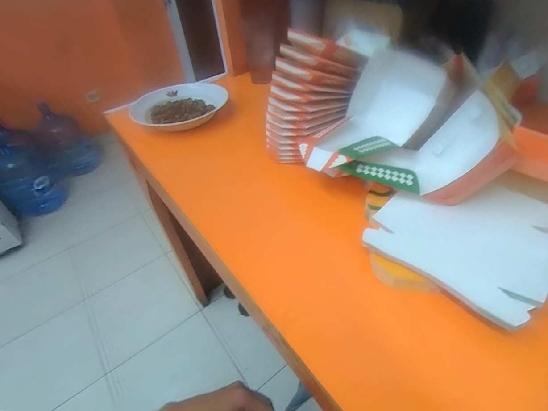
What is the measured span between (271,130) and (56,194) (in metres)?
1.745

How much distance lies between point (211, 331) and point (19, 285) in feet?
3.180

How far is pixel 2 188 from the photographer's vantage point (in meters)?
1.574

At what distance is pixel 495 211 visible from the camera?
36.7cm

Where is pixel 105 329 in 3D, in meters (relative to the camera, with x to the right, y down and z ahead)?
(-0.689, 0.508, 1.220)

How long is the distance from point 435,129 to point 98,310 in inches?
55.83

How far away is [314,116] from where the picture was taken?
1.554ft

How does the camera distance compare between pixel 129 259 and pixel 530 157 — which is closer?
pixel 530 157

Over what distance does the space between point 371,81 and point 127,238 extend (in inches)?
58.48

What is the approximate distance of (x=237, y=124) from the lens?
66.2 centimetres

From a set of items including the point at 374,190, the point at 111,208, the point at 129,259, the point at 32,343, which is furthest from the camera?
the point at 111,208

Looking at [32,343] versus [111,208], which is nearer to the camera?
[32,343]

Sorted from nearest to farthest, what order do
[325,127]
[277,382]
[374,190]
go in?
[374,190], [325,127], [277,382]

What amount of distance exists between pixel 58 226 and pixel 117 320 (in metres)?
0.731

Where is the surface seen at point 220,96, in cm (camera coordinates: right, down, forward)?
(-12.9, -26.0, 71.5)

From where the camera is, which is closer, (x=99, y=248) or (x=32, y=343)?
(x=32, y=343)

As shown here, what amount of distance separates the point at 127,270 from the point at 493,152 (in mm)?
1504

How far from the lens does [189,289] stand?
4.300 ft

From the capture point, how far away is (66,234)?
5.204 ft

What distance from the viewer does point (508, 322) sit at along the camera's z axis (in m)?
0.269

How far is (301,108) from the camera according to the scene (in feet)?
1.522

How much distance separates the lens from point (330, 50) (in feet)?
1.426

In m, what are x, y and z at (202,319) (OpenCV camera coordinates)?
(-0.287, 0.459, 1.202)
